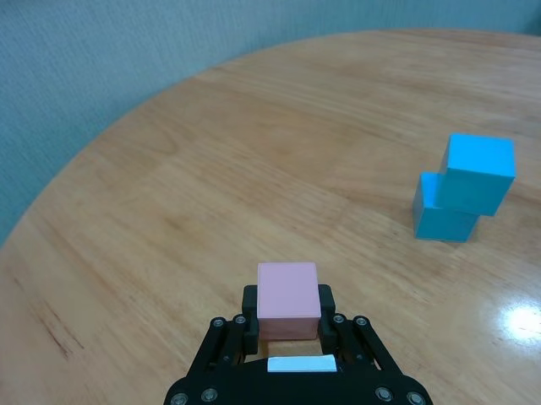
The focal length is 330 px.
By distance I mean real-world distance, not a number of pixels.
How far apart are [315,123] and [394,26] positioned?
1.318 feet

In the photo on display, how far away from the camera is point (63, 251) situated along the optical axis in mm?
248

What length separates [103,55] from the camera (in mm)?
346

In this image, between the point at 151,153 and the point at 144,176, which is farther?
the point at 151,153

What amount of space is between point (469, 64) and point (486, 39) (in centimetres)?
6.1

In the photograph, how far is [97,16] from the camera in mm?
325

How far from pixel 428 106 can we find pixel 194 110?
0.764 feet

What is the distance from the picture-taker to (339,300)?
191 millimetres

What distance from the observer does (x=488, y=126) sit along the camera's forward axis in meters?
0.27

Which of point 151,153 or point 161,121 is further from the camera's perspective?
point 161,121

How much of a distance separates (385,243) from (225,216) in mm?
114

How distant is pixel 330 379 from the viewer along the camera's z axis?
9.9 cm

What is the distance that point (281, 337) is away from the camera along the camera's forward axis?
0.554ft

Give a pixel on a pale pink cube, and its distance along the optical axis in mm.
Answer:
[287, 300], 161 mm

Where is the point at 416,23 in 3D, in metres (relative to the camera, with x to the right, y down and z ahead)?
(0.276, -0.337, 0.606)

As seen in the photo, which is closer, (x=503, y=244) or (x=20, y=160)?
(x=503, y=244)

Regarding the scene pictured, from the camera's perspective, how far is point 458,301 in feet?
0.59

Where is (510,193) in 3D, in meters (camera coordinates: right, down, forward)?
(0.166, -0.008, 0.224)
